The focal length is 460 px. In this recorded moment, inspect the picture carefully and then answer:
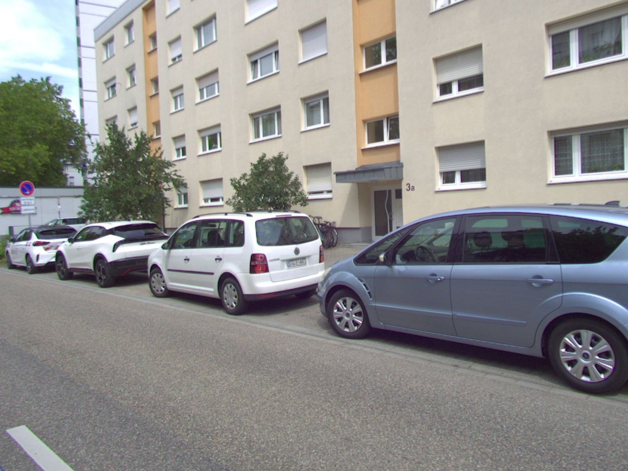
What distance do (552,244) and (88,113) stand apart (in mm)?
66657

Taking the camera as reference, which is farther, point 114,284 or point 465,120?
point 465,120

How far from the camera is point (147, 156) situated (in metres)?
24.9

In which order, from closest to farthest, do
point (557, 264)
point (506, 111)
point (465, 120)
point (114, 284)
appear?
point (557, 264) → point (114, 284) → point (506, 111) → point (465, 120)

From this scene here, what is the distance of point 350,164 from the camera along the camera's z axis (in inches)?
678

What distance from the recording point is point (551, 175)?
12.0 m

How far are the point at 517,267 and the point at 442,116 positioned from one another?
10885 millimetres

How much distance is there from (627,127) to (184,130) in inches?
867

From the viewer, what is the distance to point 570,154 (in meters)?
12.1

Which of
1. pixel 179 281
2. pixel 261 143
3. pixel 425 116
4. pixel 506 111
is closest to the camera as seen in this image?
pixel 179 281

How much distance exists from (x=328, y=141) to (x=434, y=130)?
4850mm

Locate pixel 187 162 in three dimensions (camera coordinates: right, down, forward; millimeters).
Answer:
(-7123, -4056, 26525)

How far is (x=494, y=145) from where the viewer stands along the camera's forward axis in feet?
42.7

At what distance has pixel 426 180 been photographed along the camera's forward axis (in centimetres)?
1479

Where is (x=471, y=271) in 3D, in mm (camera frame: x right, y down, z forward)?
(1596, 357, 4628)

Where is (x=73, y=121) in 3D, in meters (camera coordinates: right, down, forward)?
(-27.10, -12.50, 53.32)

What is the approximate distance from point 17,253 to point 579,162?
17.4 meters

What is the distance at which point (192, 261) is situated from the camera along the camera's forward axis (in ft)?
27.7

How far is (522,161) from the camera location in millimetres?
12448

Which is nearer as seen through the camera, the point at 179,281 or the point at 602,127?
the point at 179,281

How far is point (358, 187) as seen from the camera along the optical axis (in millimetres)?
17090

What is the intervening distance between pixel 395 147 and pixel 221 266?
395 inches

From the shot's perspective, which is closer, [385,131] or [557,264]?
[557,264]
